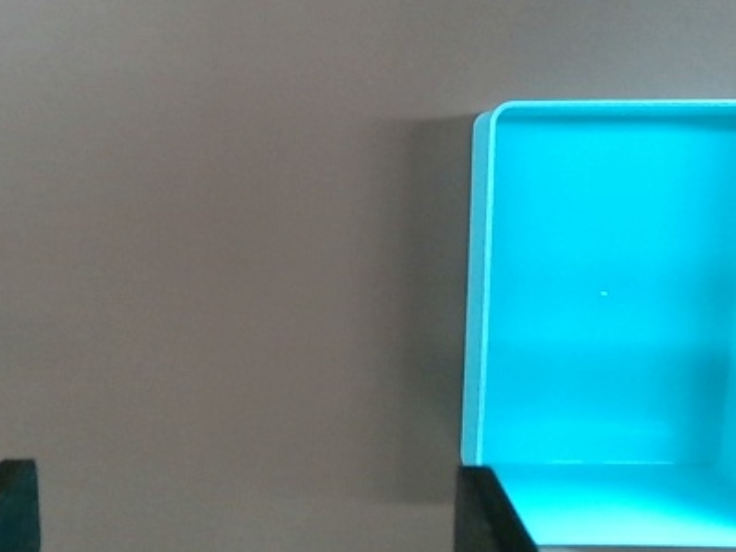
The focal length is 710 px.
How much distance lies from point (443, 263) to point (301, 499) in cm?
24.5

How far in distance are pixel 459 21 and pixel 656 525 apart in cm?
41.3

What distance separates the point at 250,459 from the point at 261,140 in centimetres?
27.8

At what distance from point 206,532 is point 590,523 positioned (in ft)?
1.06

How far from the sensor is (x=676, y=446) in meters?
0.65

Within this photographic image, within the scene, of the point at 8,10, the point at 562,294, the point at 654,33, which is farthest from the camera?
the point at 562,294

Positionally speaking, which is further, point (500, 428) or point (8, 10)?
point (500, 428)

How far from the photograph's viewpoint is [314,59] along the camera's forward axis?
21.49 inches

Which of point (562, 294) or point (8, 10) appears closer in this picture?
point (8, 10)

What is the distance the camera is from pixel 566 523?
0.57 m

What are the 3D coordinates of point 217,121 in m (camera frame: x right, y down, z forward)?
(-0.121, -0.123, 0.553)

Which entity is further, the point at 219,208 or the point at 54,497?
the point at 54,497

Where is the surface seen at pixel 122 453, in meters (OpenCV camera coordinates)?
(-0.217, 0.157, 0.619)

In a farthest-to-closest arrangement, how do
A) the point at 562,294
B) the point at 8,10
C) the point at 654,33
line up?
the point at 562,294, the point at 654,33, the point at 8,10

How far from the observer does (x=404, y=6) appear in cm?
54.0

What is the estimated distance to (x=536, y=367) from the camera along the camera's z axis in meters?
0.62

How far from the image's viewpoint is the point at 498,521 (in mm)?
129

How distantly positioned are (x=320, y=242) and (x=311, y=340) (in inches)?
3.31

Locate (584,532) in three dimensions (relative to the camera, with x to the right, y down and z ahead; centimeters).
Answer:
(15.9, 18.9, 55.9)

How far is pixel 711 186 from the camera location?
1.954 feet

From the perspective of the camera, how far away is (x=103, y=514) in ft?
2.08

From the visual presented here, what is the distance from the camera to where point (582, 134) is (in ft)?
1.90

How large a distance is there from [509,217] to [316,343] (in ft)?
0.63
